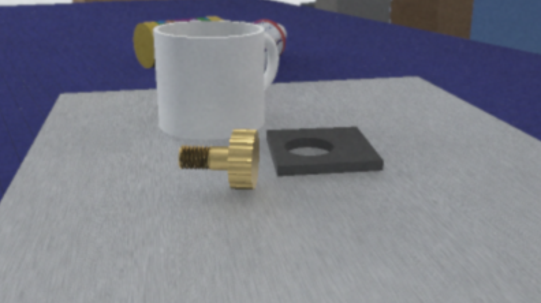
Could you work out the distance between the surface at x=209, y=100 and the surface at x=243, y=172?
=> 11.3 centimeters
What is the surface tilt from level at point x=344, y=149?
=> 0 degrees
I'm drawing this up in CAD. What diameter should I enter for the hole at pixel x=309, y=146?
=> 3.7 centimeters
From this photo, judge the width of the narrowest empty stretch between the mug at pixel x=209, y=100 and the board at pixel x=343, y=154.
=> 2.0 centimeters
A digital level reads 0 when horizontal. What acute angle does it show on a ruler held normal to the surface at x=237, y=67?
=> 0 degrees
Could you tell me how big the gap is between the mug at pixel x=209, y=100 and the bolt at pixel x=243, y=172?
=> 7.1 centimeters
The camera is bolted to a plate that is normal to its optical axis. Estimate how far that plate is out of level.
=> 68 degrees
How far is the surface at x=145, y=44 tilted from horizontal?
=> 90 degrees
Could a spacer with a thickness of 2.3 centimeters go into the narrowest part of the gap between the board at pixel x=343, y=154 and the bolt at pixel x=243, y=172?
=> no
